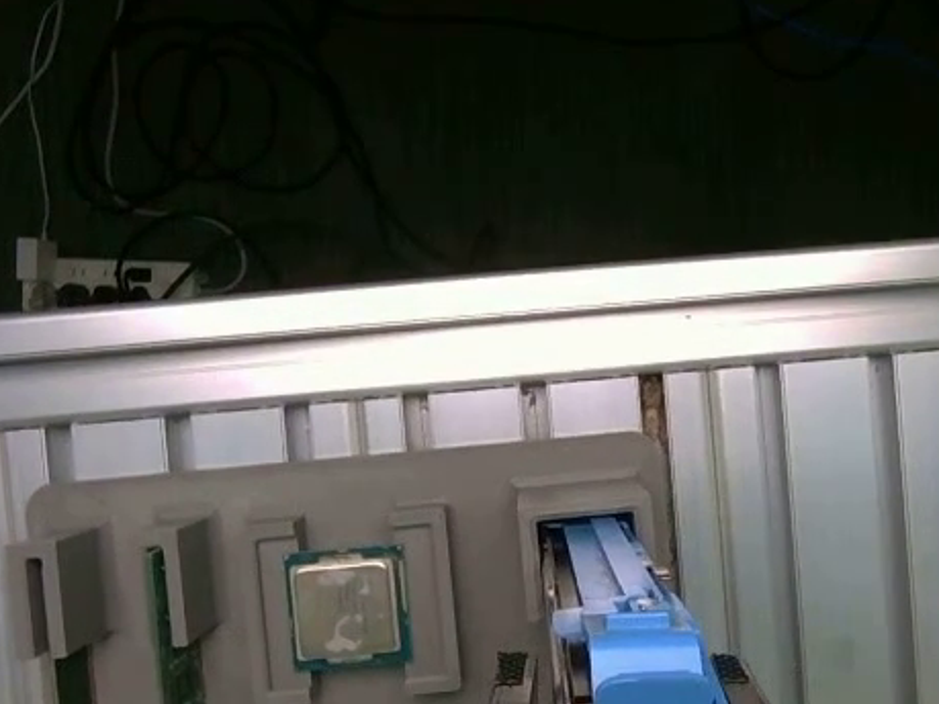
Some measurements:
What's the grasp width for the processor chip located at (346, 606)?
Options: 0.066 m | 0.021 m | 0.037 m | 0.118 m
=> 0.037 m
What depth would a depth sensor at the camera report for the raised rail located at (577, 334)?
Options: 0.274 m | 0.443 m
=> 0.274 m
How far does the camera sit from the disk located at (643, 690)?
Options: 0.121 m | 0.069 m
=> 0.121 m
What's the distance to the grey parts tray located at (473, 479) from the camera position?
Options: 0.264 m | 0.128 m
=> 0.264 m
